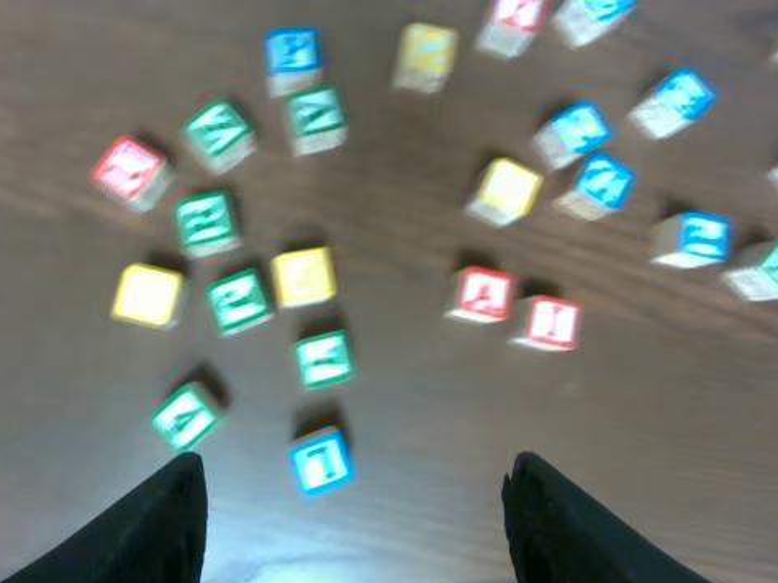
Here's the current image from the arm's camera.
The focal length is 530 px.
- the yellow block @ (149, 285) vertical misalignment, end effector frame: 60 millimetres down
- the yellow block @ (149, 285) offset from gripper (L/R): 119 millimetres to the left
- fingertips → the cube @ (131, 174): 279 millimetres
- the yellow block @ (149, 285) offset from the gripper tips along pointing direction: 211 millimetres
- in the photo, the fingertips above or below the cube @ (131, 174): below
